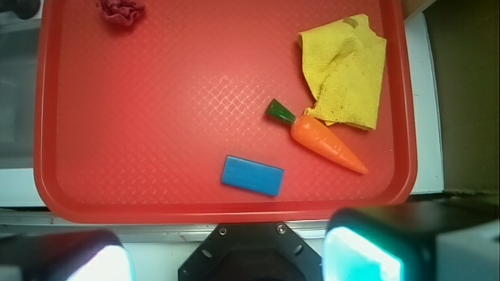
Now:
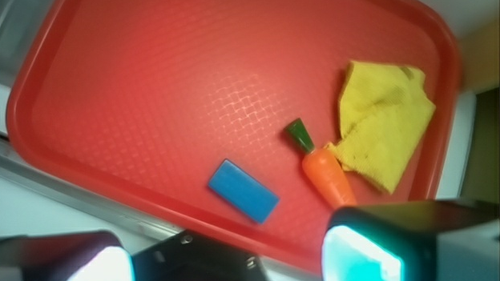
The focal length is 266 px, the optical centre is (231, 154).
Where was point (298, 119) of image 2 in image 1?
[273, 100]
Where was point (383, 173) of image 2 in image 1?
[361, 115]
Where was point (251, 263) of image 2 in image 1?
[281, 230]
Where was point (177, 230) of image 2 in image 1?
[212, 227]
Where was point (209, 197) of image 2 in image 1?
[227, 191]
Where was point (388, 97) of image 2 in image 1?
[341, 50]
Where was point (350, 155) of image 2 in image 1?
[328, 111]
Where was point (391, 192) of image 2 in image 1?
[374, 128]
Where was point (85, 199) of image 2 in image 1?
[129, 232]
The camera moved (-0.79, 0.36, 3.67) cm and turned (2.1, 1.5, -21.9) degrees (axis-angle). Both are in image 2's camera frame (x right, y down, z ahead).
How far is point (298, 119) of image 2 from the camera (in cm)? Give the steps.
Same point in image 1: (273, 100)
Lens distortion: small
Corrected for the turn = (273, 100) rotated by (-2.1, -1.5, 21.9) degrees = (281, 128)
Parallax in x = 281 - 298 = -17 px
Pixels from centre = 281 - 231 = 50 px
Depth = (focal length × move right - pixels from centre × move ahead) / parallax = (266 × (-0.79) - 50 × 3.67) / (-17) = (-210.14 - 183.5) / (-17) = -393.64 / (-17) = 23.2 cm
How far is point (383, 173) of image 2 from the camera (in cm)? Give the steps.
Same point in image 1: (361, 115)
Lens distortion: small
Corrected for the turn = (361, 115) rotated by (-2.1, -1.5, 21.9) degrees = (356, 174)
Parallax in x = 356 - 383 = -27 px
Pixels from centre = 356 - 231 = 125 px
Depth = (focal length × move right - pixels from centre × move ahead) / parallax = (266 × (-0.79) - 125 × 3.67) / (-27) = (-210.14 - 458.75) / (-27) = -668.89 / (-27) = 24.8 cm
